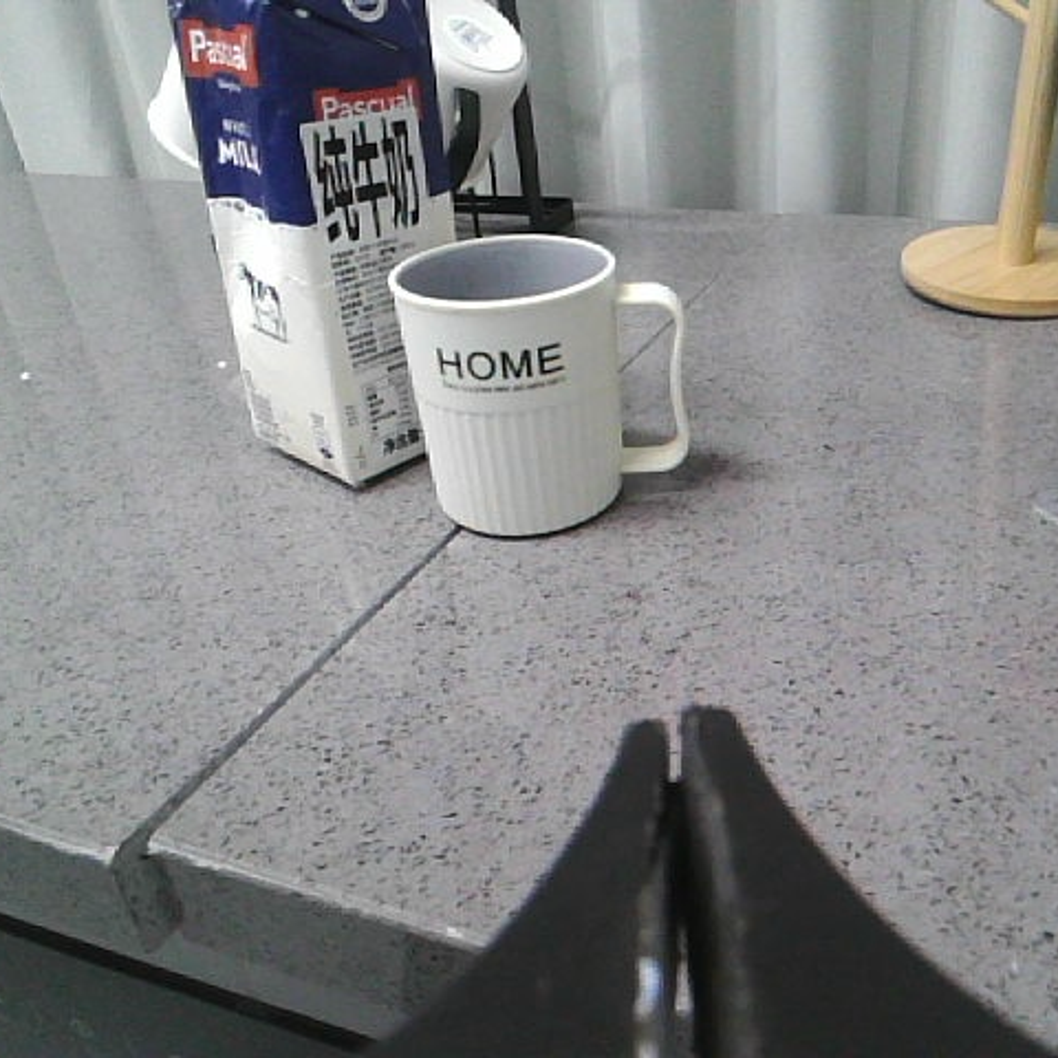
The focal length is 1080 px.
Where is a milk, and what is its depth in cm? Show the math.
Location: (327, 245)
Edges: (216, 251), (453, 216)
Size in the image = √((453 − 216)² + (251 − 216)²) = 240 px
Physical size ≈ 9.6 cm
Depth = focal length × physical size / size in the image = 1080 × 9.6 / 240 = 43.2 cm
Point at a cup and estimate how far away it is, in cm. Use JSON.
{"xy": [527, 386], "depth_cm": 38.4}
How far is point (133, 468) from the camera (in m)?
0.484
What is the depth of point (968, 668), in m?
0.340
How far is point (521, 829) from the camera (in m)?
0.291
